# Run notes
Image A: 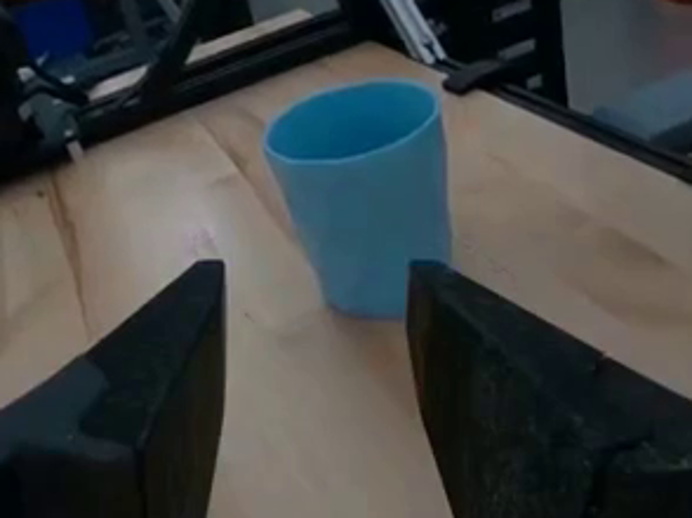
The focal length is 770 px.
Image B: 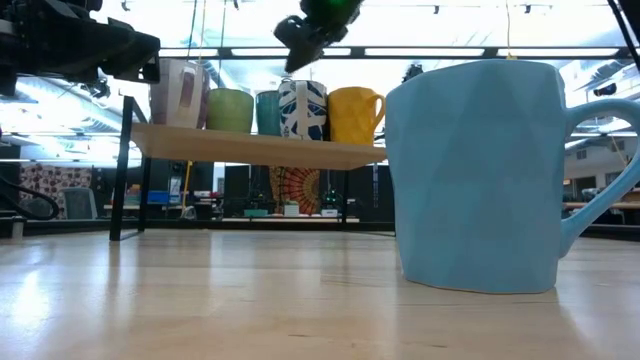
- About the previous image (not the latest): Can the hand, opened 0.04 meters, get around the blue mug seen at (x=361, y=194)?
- no
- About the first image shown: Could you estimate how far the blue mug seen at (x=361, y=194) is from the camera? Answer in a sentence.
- That's 0.346 meters.
